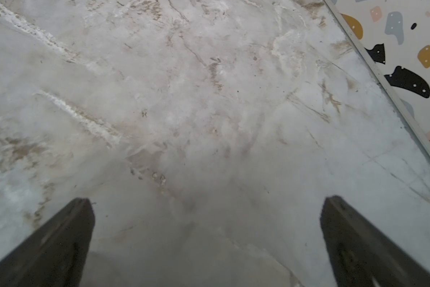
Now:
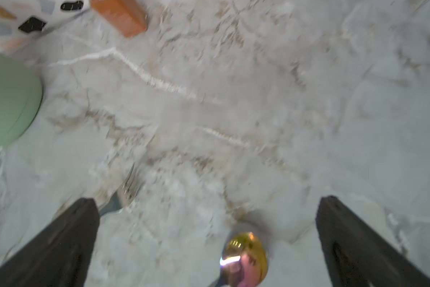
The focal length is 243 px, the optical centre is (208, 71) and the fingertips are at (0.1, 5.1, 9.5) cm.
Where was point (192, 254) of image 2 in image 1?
out of view
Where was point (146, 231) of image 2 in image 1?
out of view
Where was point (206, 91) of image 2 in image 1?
[82, 50]
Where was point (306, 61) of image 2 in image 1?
[229, 61]
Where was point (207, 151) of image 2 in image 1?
[41, 132]
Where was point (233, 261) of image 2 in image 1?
out of view
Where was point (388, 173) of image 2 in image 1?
[300, 221]
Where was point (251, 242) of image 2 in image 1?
out of view
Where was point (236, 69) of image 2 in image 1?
[140, 39]
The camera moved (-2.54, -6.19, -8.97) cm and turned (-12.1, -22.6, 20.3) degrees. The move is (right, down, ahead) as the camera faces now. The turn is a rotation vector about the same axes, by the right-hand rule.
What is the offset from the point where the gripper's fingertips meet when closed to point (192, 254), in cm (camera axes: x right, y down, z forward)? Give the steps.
In image 1: out of view, so can't triangulate
Estimated depth ≈ 24.3 cm
Right of the camera ≈ -1.6 cm
Down from the camera ≈ 17.1 cm
From the fingertips = (right, down, depth) - fingertips = (-1.6, 17.1, 24.3) - (0.1, 5.1, 9.5) = (-1.7, 12.0, 14.8) cm
If I closed now, would that point be between the fingertips? no
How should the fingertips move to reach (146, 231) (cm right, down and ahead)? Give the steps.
In image 1: out of view, so can't triangulate
Estimated depth ≈ 26.5 cm
Right of the camera ≈ -6.8 cm
Down from the camera ≈ 16.4 cm
From the fingertips = (right, down, depth) - fingertips = (-6.8, 16.4, 26.5) - (0.1, 5.1, 9.5) = (-6.9, 11.3, 17.0) cm
If I closed now, would that point be between the fingertips? no
